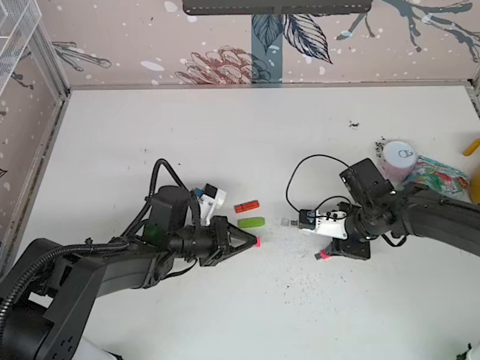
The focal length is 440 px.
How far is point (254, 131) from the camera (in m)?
1.16
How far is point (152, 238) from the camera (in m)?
0.73
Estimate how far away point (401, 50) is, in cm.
120.3
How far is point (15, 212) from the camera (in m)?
1.04
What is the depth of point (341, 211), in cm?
84.2
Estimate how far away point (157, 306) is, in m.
0.86
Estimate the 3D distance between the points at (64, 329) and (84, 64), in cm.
90.6
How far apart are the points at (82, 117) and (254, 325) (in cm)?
72.0
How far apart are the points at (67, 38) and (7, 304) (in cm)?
87.0
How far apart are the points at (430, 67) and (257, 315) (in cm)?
81.7
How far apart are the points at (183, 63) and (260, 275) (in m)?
0.62
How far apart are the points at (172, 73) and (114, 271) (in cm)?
76.7
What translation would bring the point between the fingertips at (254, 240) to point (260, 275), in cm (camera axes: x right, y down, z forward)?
1.4, 8.0, 3.3
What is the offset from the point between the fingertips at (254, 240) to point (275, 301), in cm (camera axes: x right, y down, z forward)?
4.2, 12.0, 0.4
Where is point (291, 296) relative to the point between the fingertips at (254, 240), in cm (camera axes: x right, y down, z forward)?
7.4, 11.1, 0.6
